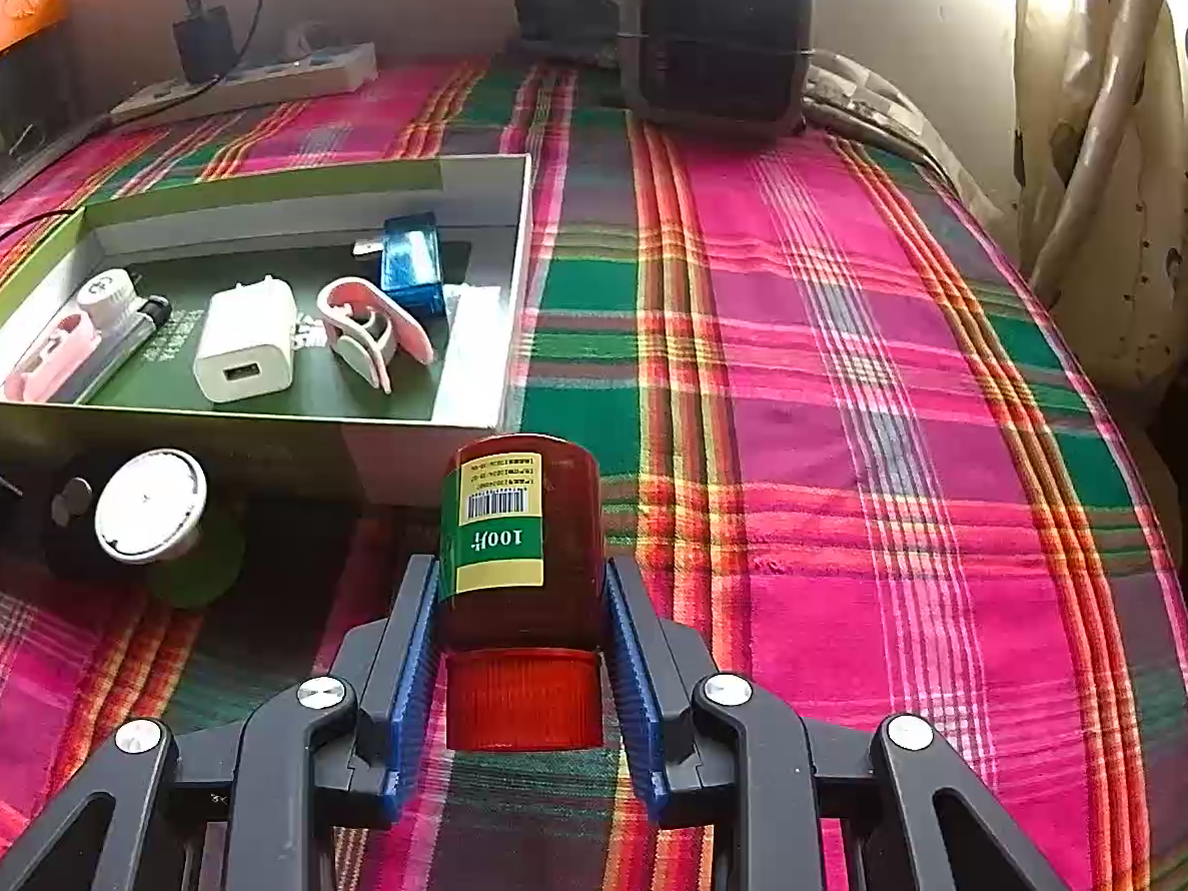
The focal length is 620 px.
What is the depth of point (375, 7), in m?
0.469
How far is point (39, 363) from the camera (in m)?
0.201
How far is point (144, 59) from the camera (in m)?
0.501
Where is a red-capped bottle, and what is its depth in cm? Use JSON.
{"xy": [521, 518], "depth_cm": 10.3}
